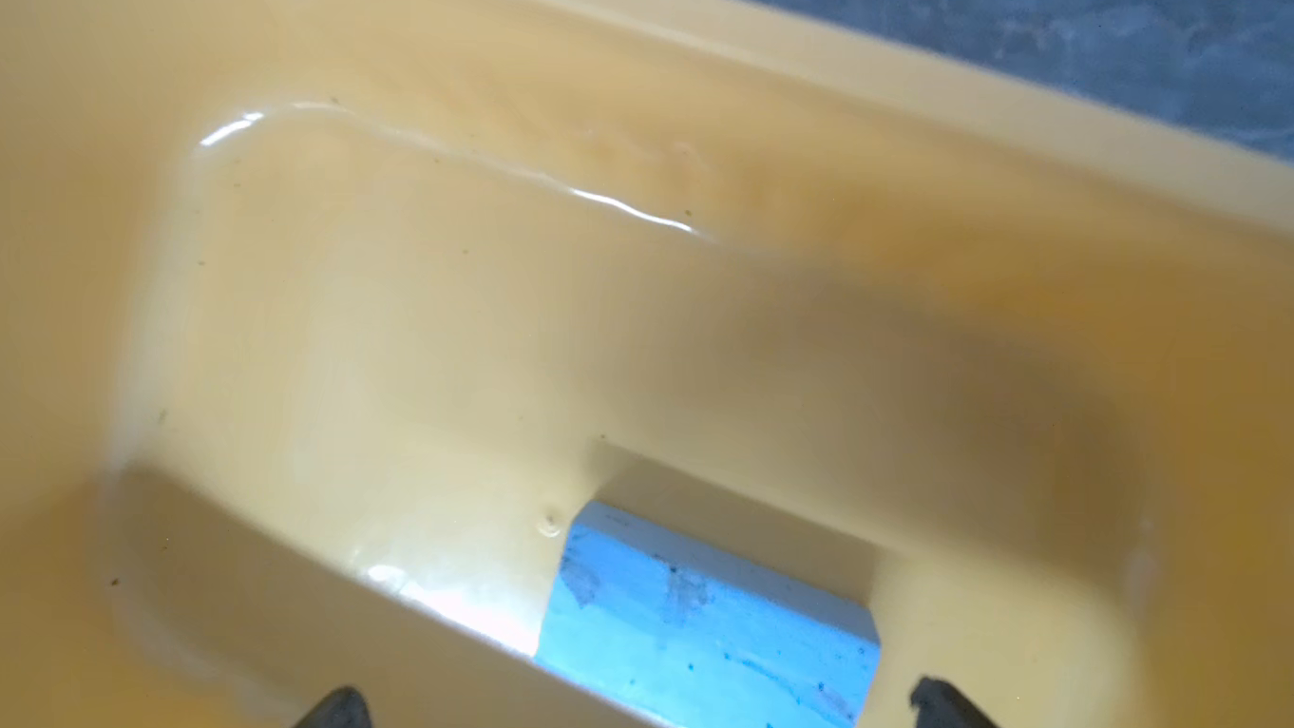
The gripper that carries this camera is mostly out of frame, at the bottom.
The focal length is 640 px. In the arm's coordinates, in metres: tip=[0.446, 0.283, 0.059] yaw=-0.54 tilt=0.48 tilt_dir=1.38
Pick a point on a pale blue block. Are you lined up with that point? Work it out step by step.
Pale blue block: pixel (681, 629)
Going straight down, the gripper lands at: (666, 638)
Error right in the image ≈ 0.003 m
Error up in the image ≈ 0.002 m
Image right, in the arm's axes = (cos(yaw), sin(yaw)) = (cos(-0.54), sin(-0.54)) = (0.858, -0.514)
Image up, in the arm's axes = (-sin(yaw), cos(yaw)) = (0.514, 0.858)
Move = error right × image right + error up × image up = 0.003 × (0.858, -0.514) + 0.002 × (0.514, 0.858) = (0.004, 0.000) m
Target = tip + move = (0.446, 0.283) + (0.004, 0.000) = (0.450, 0.283) m
Distance to move = √(0.004² + 0.000²) = 0.004 m
Lined up (within 0.02 m)? 0.004 < 0.02, so yes
